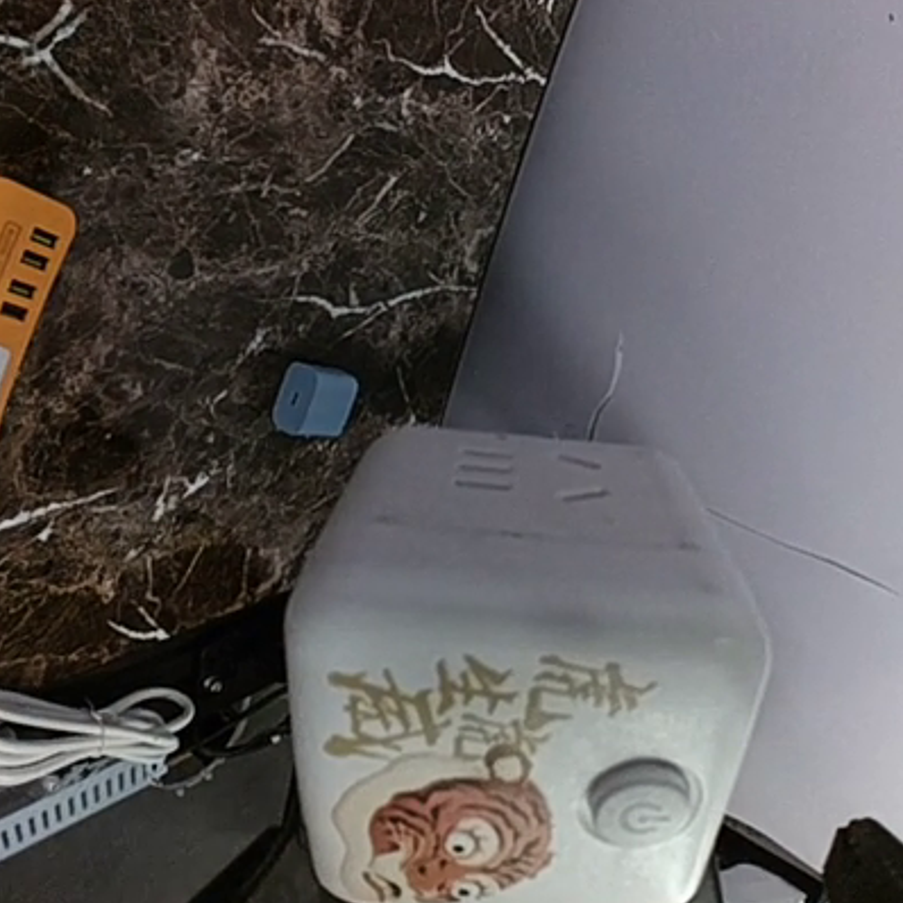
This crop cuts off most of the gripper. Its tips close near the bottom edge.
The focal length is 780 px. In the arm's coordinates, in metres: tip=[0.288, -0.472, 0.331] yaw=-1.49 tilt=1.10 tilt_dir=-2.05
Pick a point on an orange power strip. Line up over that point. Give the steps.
Orange power strip: at (1, 241)
Spot straight below the gripper: (582, 871)
Gap right in the picture ≈ 0.057 m, ignoring height (the point only appears left of the landing spot because of the viewpoint)
Gap up in the picture ≈ -0.022 m, ignoring height (the point only appears above the landing spot because of the viewpoint)
Picture right, in the arm's axes = (cos(yaw), sin(yaw)) = (cos(-1.49), sin(-1.49)) = (0.081, -0.997)
Picture up, in the arm's axes = (-sin(yaw), cos(yaw)) = (0.997, 0.081)
Move = gap right × picture right + gap up × picture up = 0.057 × (0.081, -0.997) + (-0.022) × (0.997, 0.081) = (-0.017, -0.059) m
New position = tip + move = (0.288, -0.472) + (-0.017, -0.059) = (0.271, -0.531) m
Length of the move = √((-0.017)² + (-0.059)²) = 0.061 m
Already lined up (within 0.02 m)? 0.061 ≥ 0.02, so no
